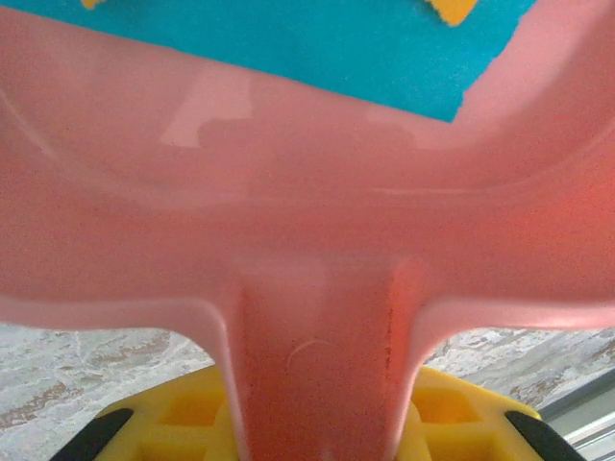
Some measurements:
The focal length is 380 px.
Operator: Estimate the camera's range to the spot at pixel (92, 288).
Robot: Approximately 48 mm.
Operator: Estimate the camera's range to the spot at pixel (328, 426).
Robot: Approximately 60 mm.
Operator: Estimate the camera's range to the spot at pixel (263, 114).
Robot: Approximately 72 mm.
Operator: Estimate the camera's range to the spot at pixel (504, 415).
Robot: Approximately 63 mm.
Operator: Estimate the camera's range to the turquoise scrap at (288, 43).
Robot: Approximately 66 mm.
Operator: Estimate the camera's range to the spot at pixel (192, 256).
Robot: Approximately 57 mm.
